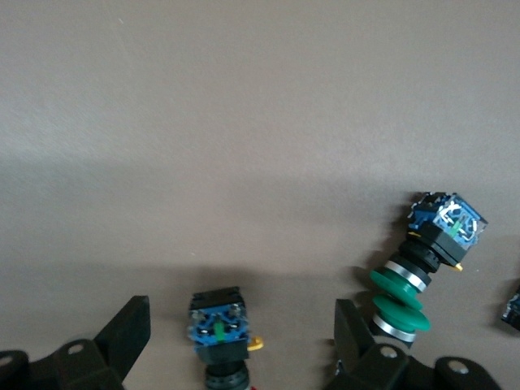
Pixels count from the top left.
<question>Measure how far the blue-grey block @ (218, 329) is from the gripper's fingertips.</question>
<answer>1.4 in</answer>
